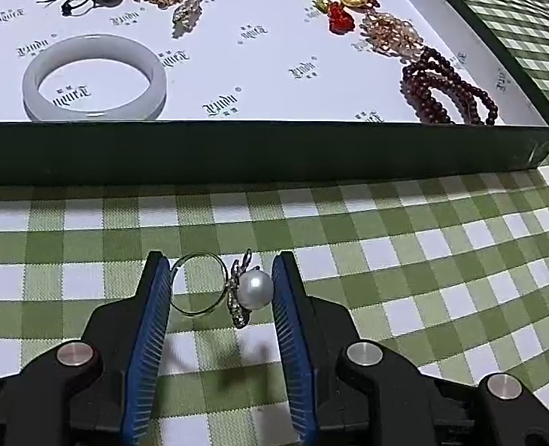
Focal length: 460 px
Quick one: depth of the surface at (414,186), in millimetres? Roughly 217 millimetres.
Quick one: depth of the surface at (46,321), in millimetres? Roughly 139 millimetres.
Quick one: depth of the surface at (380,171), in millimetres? Roughly 208 millimetres.
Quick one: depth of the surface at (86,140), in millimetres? Roughly 151 millimetres.
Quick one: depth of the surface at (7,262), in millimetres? Roughly 146 millimetres.
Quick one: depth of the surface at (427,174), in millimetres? Roughly 220 millimetres.
